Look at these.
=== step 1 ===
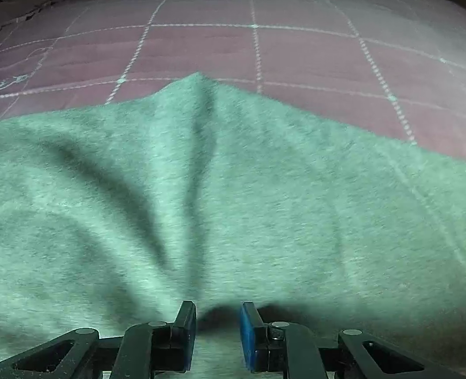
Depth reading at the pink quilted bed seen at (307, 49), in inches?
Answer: 15.4 inches
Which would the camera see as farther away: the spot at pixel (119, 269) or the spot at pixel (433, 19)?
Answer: The spot at pixel (433, 19)
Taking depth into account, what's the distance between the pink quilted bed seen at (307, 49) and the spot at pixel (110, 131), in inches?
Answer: 10.8 inches
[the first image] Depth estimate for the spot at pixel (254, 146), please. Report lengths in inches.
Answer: 9.5 inches
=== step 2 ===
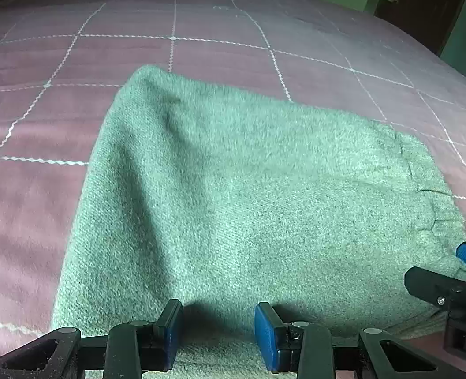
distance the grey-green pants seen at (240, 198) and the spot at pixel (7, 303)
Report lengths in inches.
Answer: 6.6 inches
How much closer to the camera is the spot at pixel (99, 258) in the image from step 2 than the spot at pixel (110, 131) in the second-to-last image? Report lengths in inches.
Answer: 3.3 inches
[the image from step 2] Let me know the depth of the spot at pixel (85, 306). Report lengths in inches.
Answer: 5.4 inches
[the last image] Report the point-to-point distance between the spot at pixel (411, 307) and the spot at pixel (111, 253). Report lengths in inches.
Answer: 7.3 inches
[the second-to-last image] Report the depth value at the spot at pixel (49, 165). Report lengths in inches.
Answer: 8.5 inches
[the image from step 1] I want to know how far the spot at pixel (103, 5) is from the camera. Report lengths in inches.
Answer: 21.5 inches
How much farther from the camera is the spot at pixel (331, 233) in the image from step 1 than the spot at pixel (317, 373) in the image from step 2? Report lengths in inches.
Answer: 4.8 inches
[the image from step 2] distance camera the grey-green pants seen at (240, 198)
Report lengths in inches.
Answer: 8.7 inches
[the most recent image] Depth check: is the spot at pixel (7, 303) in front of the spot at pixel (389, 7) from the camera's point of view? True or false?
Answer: True
